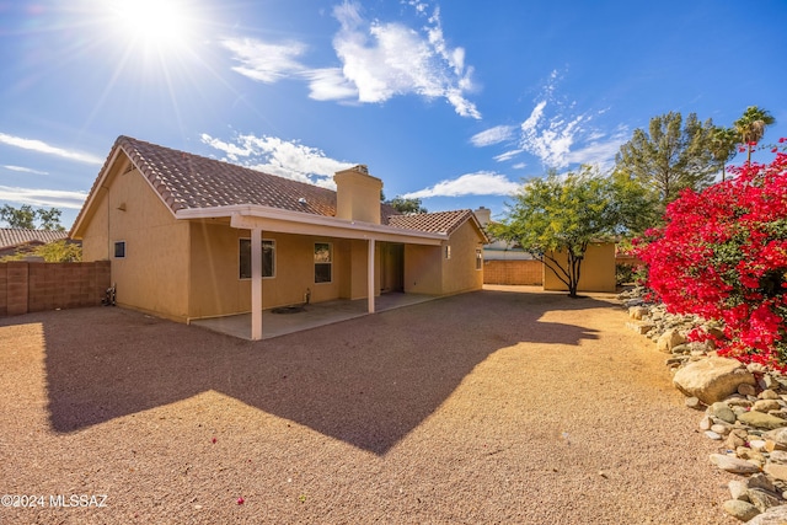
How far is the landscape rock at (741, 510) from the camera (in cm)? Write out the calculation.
Edges: (725, 501), (755, 516)
Physical size ≈ 23.7 cm
Size in pixels = sqrt((755 - 725)^2 + (516 - 501)^2) = 34 px
Focal length ≈ 330 px
Depth = focal length * physical size / size in pixels = 330 * 23.7 / 34 = 230.0 cm
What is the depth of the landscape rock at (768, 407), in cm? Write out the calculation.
Edges: (751, 406), (782, 406)
Physical size ≈ 33.9 cm
Size in pixels = 782 - 751 = 31 px
Depth = focal length * physical size / size in pixels = 330 * 33.9 / 31 = 360.9 cm
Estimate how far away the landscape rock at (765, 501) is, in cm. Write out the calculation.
Edges: (748, 489), (786, 503)
Physical size ≈ 29.4 cm
Size in pixels = sqrt((786 - 748)^2 + (503 - 489)^2) = 40 px
Depth = focal length * physical size / size in pixels = 330 * 29.4 / 40 = 242.6 cm
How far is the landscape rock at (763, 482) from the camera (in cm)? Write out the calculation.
Edges: (747, 483), (776, 489)
Physical size ≈ 23.2 cm
Size in pixels = sqrt((776 - 747)^2 + (489 - 483)^2) = 30 px
Depth = focal length * physical size / size in pixels = 330 * 23.2 / 30 = 255.2 cm
